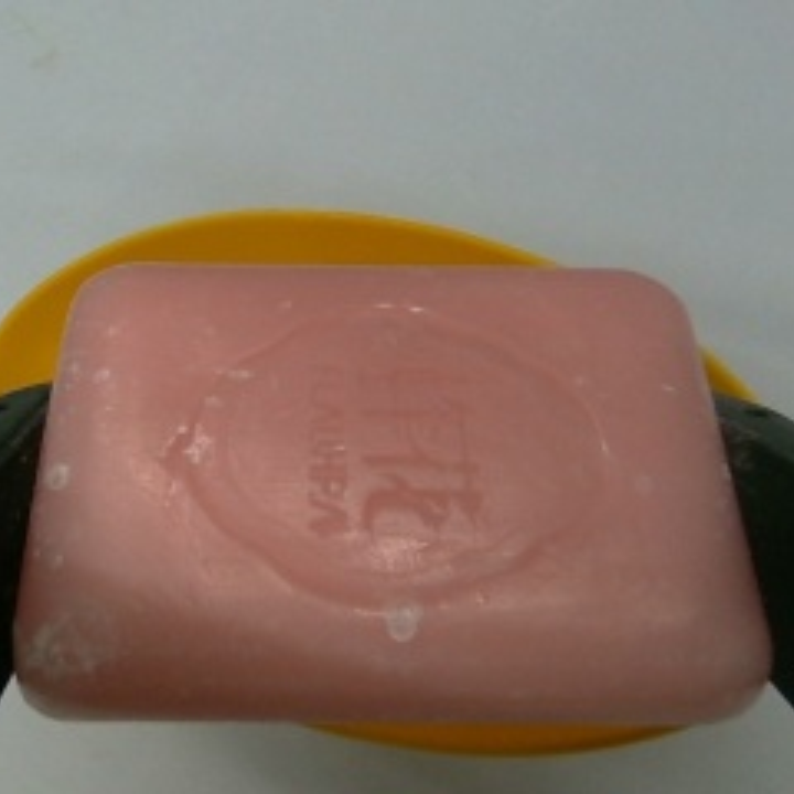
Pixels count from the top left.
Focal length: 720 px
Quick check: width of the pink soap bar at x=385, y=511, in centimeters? 4.9 centimeters
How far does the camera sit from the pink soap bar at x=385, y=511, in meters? 0.072 meters
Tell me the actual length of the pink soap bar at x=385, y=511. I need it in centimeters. 7.3 centimeters
